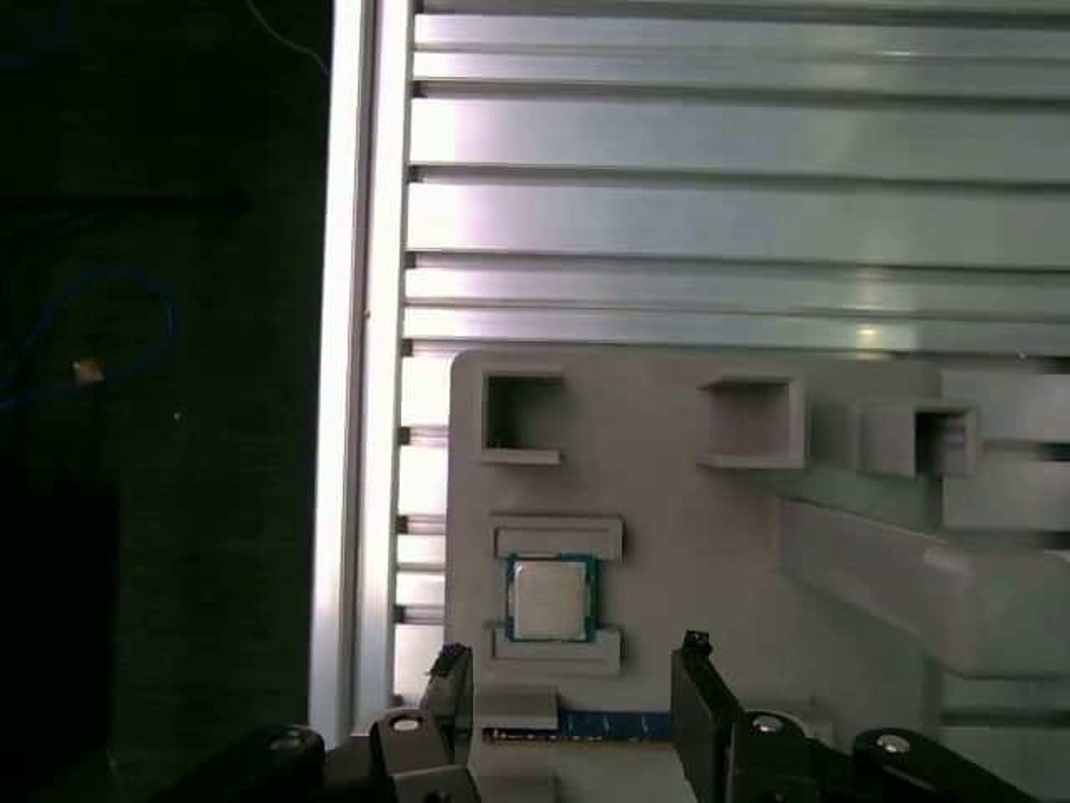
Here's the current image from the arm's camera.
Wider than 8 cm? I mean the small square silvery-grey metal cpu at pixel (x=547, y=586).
no
